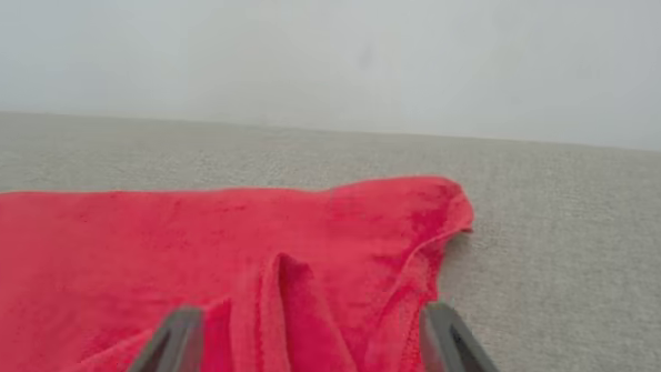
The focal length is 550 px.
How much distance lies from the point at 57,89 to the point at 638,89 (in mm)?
564

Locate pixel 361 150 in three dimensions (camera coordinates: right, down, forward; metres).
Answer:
(0.018, -0.021, 0.355)

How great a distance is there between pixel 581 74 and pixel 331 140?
22.8 cm

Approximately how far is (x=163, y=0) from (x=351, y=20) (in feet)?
0.574

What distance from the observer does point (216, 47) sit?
1.780 feet

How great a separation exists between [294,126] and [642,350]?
1.363 feet

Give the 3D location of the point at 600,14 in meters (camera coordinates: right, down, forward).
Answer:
(0.203, -0.127, 0.444)

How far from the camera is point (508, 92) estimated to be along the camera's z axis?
0.489 metres

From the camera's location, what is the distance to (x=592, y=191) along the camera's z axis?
0.290m

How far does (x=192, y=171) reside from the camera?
0.339m

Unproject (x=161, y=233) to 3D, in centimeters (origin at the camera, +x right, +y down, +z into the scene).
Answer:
(-7.4, 2.0, 23.3)

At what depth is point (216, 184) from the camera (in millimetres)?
317

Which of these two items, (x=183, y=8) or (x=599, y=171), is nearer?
(x=599, y=171)

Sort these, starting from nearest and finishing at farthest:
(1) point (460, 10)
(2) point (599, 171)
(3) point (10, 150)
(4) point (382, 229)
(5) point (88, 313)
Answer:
(5) point (88, 313) → (4) point (382, 229) → (2) point (599, 171) → (3) point (10, 150) → (1) point (460, 10)

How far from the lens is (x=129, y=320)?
0.189 metres

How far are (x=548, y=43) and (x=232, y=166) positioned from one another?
281mm

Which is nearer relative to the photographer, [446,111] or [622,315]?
[622,315]

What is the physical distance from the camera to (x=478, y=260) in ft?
0.779

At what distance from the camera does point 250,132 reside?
0.402 meters

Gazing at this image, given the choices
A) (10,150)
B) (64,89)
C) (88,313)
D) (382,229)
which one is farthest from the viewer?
(64,89)

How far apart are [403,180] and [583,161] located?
138 millimetres

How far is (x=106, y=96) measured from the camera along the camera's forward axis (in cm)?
60.0

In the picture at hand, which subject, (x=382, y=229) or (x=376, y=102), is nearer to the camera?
(x=382, y=229)
